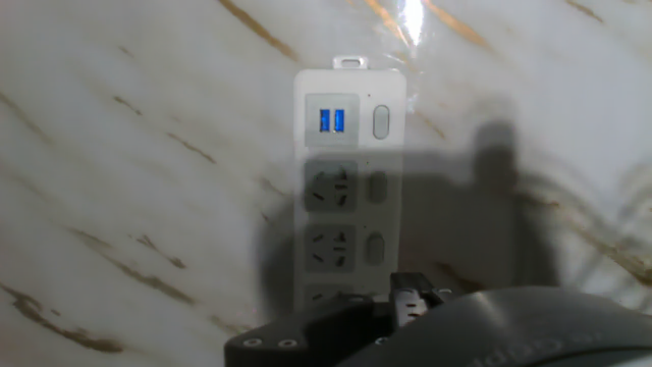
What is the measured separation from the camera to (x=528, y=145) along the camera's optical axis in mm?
311

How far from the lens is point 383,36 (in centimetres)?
30.2

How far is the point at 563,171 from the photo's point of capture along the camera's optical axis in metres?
0.31

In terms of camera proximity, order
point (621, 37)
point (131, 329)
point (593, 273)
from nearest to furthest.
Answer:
1. point (621, 37)
2. point (593, 273)
3. point (131, 329)

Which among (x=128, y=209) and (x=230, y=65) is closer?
(x=230, y=65)

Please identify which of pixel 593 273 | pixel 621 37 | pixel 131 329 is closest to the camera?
pixel 621 37

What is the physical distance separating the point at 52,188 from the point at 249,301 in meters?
0.17

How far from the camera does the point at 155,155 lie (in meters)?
0.33

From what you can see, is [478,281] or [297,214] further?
[478,281]

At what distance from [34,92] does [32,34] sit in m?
0.04

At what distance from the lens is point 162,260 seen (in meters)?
0.35

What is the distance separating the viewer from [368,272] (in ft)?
1.01

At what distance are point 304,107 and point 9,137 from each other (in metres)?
0.22

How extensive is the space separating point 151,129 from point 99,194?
0.06 m

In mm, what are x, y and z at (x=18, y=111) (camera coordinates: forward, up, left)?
(330, 53, 224)

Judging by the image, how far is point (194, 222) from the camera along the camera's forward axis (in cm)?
33.9

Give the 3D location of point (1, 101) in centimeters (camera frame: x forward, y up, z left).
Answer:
(32.9, 6.0, 23.6)

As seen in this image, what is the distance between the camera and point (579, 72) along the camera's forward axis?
0.981ft

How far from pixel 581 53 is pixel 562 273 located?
151 millimetres

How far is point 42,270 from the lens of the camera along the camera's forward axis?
0.35 meters

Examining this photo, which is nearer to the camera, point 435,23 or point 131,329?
point 435,23

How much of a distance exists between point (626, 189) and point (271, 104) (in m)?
0.25

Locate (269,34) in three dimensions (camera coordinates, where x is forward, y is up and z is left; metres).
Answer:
(0.306, 0.100, 0.042)
